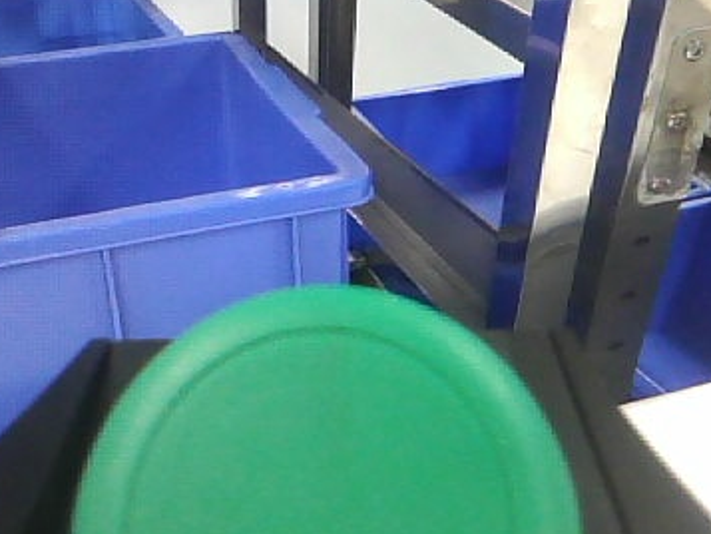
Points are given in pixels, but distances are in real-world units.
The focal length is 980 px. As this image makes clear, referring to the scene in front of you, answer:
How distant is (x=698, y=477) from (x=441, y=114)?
1081mm

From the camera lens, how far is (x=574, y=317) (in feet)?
2.368

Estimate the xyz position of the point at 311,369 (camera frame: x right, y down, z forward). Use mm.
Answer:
(-4, 8, 82)

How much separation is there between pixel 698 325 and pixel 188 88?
0.783m

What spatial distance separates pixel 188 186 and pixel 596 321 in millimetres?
342

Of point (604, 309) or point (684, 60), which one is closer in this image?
point (684, 60)

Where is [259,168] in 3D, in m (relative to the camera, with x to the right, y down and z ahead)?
(-0.068, -0.070, 0.693)

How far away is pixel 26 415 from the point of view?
0.096 meters

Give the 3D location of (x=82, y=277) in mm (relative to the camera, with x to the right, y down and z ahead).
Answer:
(-136, 5, 492)

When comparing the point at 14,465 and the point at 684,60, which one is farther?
the point at 684,60

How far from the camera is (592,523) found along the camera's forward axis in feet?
0.286

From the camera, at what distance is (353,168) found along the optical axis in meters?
0.530

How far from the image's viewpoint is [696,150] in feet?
2.065

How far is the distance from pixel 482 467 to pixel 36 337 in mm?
458

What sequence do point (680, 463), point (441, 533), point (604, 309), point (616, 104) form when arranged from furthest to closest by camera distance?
point (604, 309)
point (616, 104)
point (680, 463)
point (441, 533)

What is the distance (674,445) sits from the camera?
55.0 cm

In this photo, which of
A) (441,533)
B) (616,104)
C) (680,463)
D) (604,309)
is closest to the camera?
(441,533)

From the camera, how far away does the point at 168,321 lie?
528 millimetres

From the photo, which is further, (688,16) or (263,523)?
(688,16)

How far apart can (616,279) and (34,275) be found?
39.3 cm

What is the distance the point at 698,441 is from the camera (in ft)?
1.820

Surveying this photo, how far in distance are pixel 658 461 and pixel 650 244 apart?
0.608 m

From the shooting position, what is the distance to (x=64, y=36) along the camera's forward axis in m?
1.123
